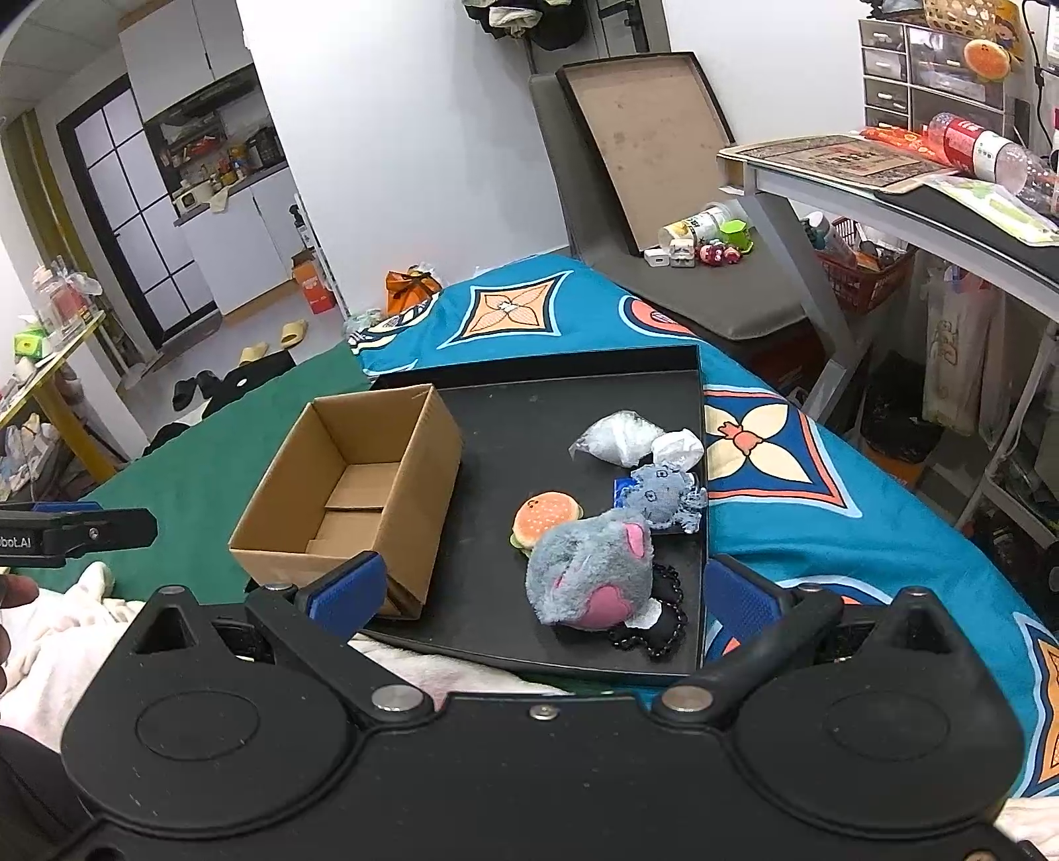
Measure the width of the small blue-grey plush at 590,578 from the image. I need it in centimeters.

I'd estimate 8.9 cm.

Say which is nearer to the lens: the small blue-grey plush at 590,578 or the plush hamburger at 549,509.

The small blue-grey plush is closer.

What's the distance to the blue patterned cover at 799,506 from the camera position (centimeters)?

37.9 cm, roughly.

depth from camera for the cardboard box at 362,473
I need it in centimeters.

Around 51.7 cm.

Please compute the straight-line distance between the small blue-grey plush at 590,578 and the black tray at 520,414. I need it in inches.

My estimate is 10.8 in.

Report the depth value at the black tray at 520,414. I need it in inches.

Estimated at 21.7 in.

